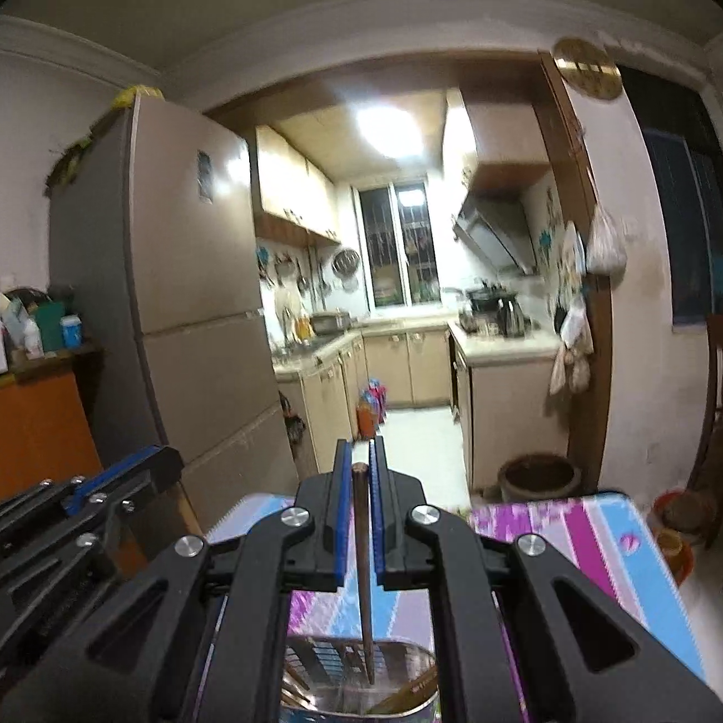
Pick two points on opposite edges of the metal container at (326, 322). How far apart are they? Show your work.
Real span ≈ 36.4 cm
Edges: (311, 324), (351, 321)
Span in pixels = √((351 − 311)² + (324 − 321)²) = 40 px
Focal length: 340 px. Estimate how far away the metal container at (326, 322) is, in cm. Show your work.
Distance from the camera = focal length × real span / span in pixels = 340 × 36.4 / 40 = 309.4 cm
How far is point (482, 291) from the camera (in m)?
2.172
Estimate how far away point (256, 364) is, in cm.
116.0
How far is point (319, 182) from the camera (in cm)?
271.6
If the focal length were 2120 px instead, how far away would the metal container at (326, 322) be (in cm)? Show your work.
Distance from the camera = focal length × real span / span in pixels = 2120 × 36.4 / 40 = 1929.2 cm
